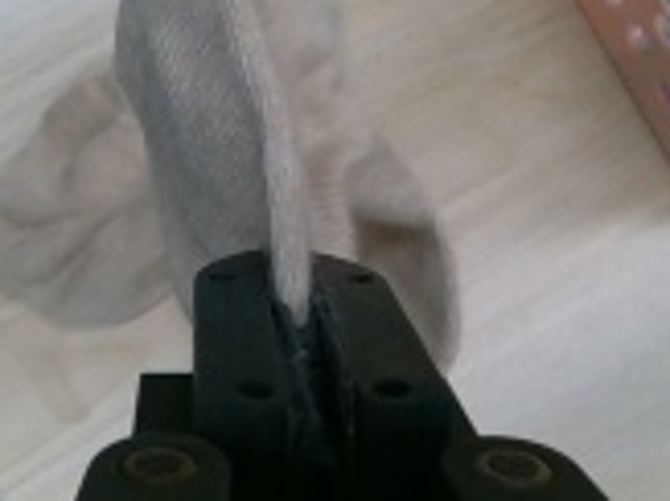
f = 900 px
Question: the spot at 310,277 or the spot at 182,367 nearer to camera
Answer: the spot at 310,277

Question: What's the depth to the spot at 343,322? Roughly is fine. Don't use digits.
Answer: four inches

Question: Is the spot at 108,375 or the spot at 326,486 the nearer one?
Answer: the spot at 326,486

